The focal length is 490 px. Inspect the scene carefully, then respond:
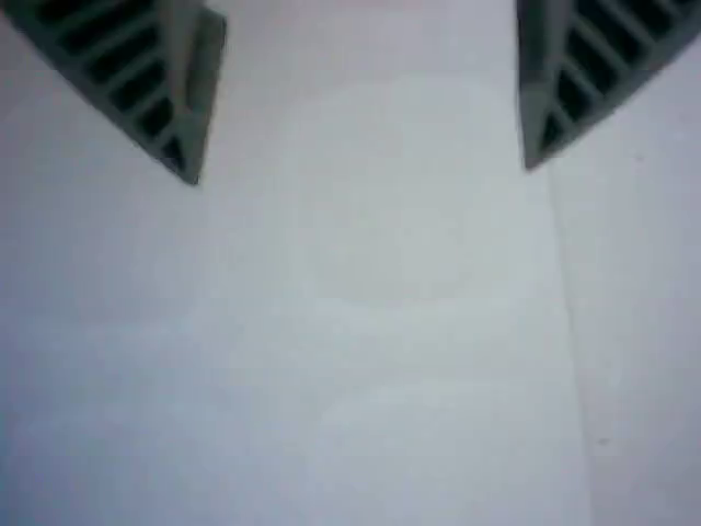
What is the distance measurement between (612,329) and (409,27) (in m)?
0.178

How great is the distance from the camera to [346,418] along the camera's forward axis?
254 mm

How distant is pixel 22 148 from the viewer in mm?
250

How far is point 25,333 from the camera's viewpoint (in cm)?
25.7

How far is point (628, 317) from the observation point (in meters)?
0.246

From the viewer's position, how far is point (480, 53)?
0.239m

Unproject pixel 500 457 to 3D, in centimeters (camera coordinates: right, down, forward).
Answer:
(7.6, 9.9, 25.3)

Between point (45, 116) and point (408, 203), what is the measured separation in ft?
0.612

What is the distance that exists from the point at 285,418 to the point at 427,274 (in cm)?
10.4

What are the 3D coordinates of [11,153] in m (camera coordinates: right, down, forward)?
(-0.171, -0.055, 0.251)

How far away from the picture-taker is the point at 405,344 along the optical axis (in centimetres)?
25.1

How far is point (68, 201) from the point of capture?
0.252 m

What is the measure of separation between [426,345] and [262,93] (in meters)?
0.150

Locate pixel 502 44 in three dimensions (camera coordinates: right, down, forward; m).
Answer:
(0.073, -0.105, 0.238)

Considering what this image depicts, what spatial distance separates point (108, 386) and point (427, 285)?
17.3 cm

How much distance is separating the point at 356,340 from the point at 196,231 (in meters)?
0.098

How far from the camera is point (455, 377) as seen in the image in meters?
0.251

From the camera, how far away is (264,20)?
9.51 inches
